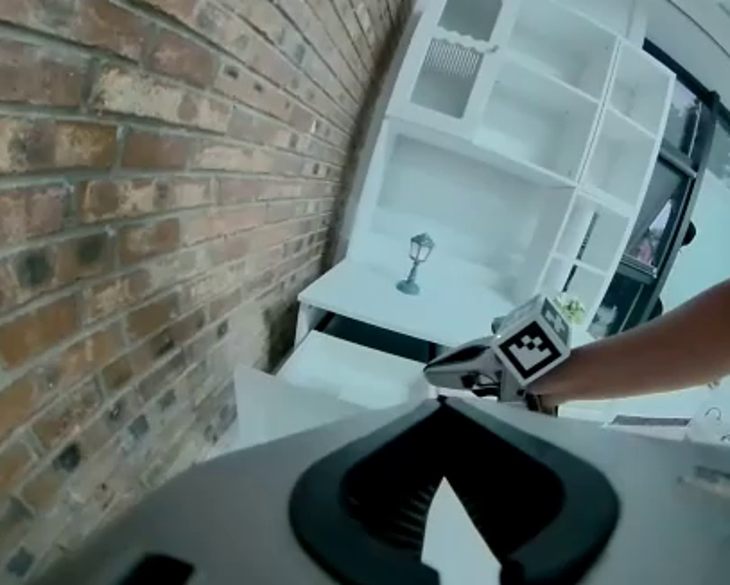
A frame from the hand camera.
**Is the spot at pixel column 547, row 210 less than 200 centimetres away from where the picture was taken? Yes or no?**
yes

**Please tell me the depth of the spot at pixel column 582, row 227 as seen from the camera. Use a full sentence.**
The depth at the spot at pixel column 582, row 227 is 98.0 centimetres.

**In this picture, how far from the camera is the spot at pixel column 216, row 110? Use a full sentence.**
The camera is separated from the spot at pixel column 216, row 110 by 35.3 centimetres.

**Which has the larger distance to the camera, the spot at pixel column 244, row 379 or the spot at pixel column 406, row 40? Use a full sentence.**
Of the two, the spot at pixel column 244, row 379 and the spot at pixel column 406, row 40, the farther is the spot at pixel column 406, row 40.

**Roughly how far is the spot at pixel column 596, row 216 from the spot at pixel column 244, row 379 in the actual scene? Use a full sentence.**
The estimated distance from the spot at pixel column 244, row 379 to the spot at pixel column 596, row 216 is 141.4 centimetres.

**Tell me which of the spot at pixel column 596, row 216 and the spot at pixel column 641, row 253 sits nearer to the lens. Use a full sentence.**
For the spot at pixel column 596, row 216 versus the spot at pixel column 641, row 253, closer to the camera is the spot at pixel column 596, row 216.

